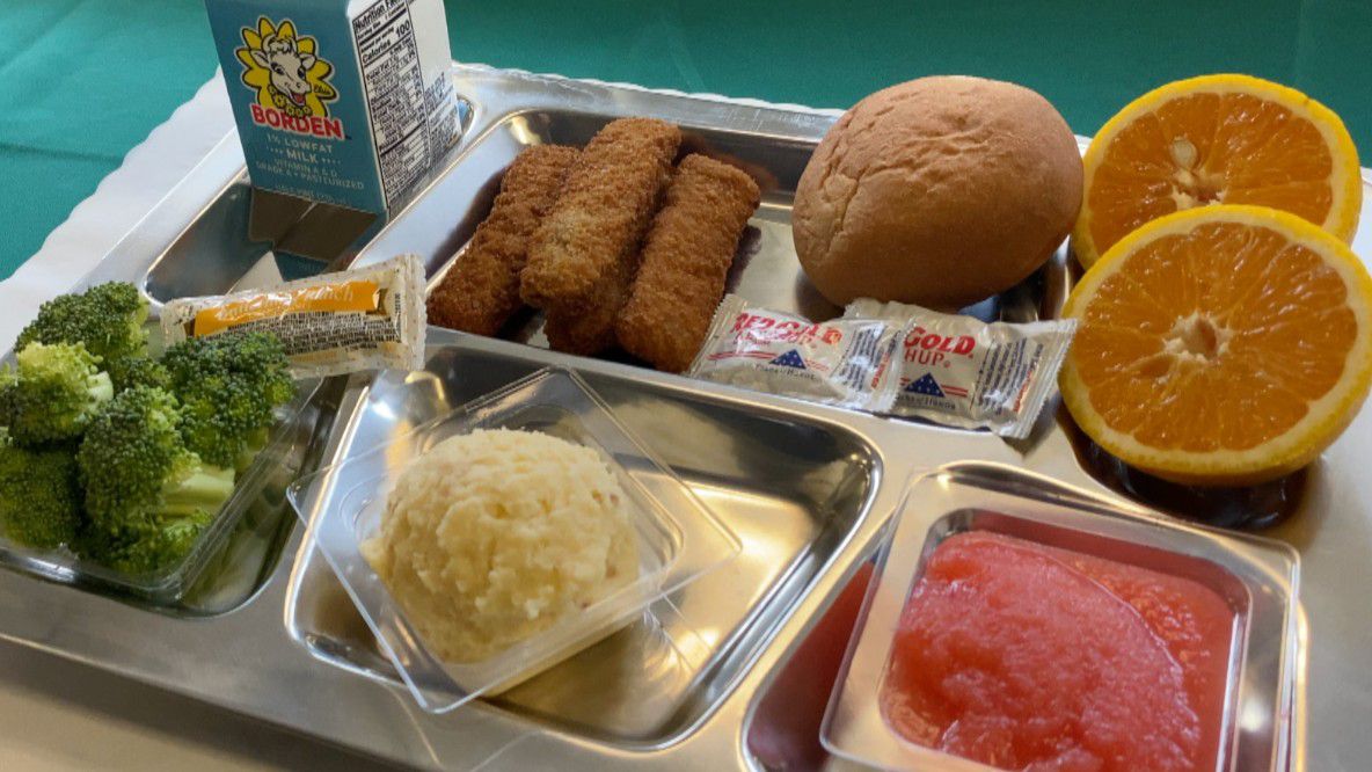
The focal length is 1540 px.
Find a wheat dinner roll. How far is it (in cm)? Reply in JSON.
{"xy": [938, 194], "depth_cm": 40.8}
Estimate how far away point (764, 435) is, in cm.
40.8
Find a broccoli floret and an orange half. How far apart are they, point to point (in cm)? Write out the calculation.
Broccoli floret: pixel (144, 483), depth ~ 36.5 cm
Orange half: pixel (1217, 158), depth ~ 41.7 cm
Difference in the image plane ~ 28.6 cm
Depth difference = 41.7 - 36.5 = 5.2 cm
Distance = sqrt(difference in the image plane**2 + depth difference**2) = sqrt(28.6**2 + 5.2**2) = 29.1 cm
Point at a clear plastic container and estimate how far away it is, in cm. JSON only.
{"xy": [534, 409], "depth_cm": 40.8}
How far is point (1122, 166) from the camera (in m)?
0.427
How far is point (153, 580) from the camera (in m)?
0.370
